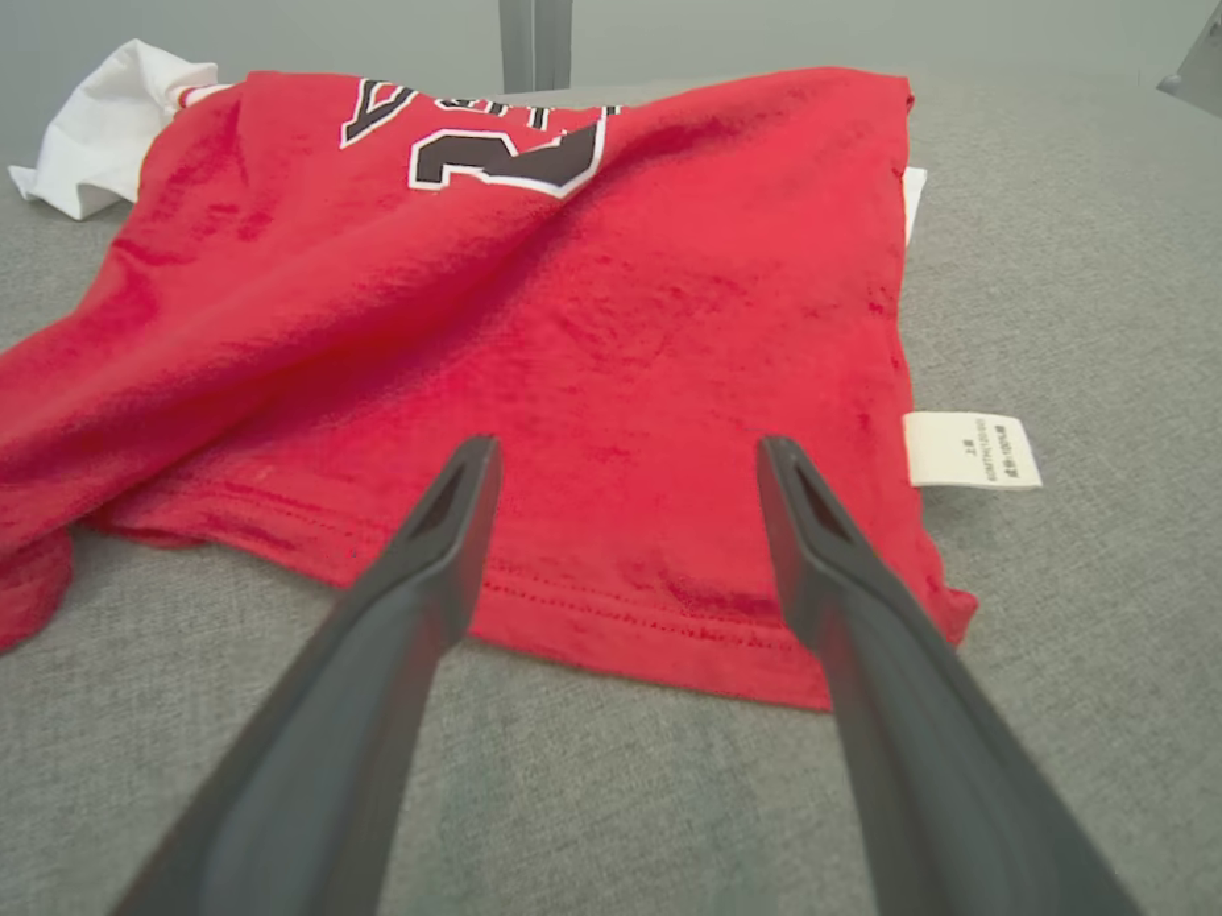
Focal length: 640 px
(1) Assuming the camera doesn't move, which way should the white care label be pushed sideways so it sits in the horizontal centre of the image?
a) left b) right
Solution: a)
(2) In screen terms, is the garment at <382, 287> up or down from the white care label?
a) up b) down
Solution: a)
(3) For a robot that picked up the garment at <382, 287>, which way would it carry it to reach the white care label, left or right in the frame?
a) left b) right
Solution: b)
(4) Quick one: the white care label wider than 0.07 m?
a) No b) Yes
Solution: a)
